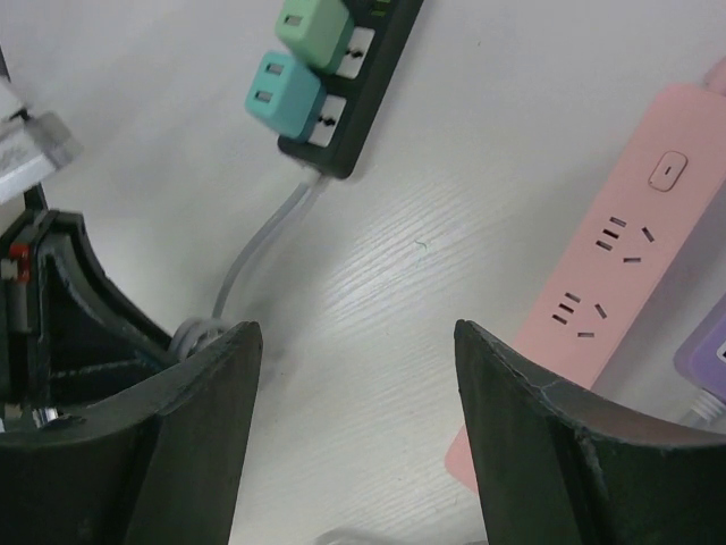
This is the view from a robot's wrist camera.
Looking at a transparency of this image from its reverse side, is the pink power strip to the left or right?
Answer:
left
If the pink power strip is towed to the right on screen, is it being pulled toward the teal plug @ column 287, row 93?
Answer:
no
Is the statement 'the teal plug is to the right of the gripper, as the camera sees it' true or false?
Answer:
false
